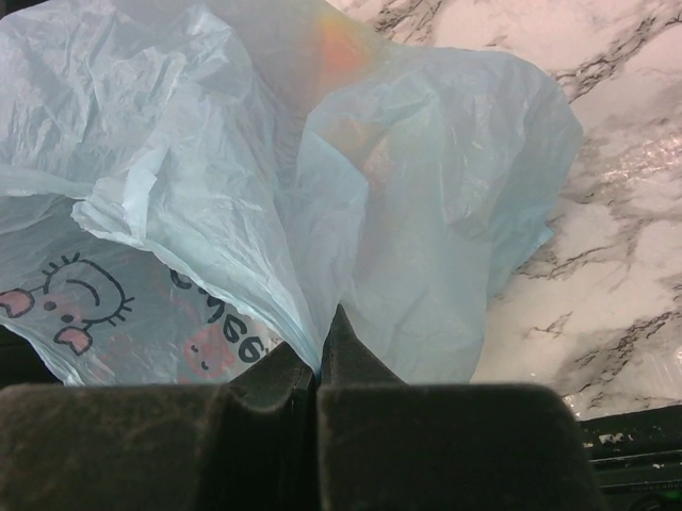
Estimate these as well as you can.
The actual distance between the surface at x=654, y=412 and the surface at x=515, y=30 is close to 25.9 cm.
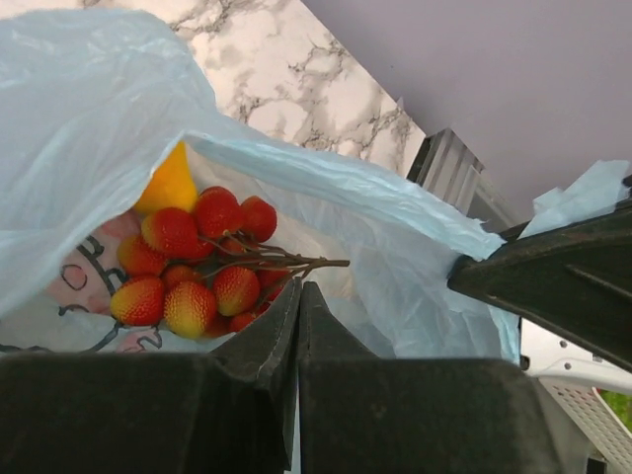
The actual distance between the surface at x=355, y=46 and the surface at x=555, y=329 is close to 47.5 cm.
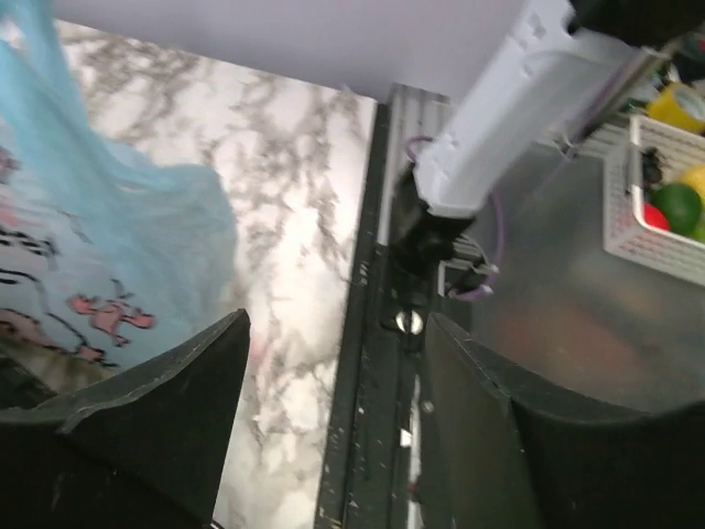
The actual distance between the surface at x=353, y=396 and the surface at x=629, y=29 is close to 38.4 cm.
